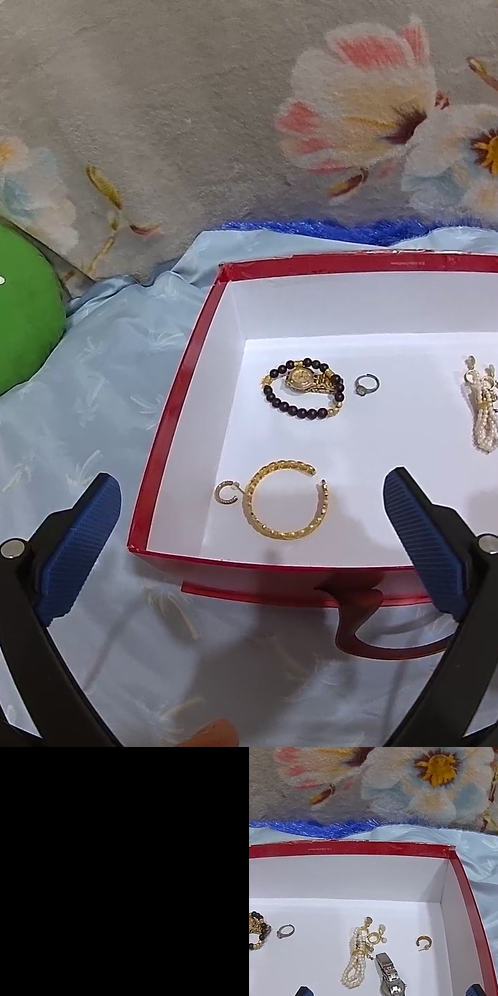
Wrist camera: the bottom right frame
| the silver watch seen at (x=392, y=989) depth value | 22.1 centimetres |
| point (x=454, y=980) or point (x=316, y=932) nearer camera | Point (x=454, y=980) |
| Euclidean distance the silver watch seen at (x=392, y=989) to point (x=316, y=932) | 12.6 centimetres |
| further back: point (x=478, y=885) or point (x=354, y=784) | Point (x=354, y=784) |
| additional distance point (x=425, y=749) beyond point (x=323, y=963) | 8.9 centimetres |
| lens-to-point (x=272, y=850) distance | 31.6 centimetres |
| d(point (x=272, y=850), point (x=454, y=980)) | 27.0 centimetres |
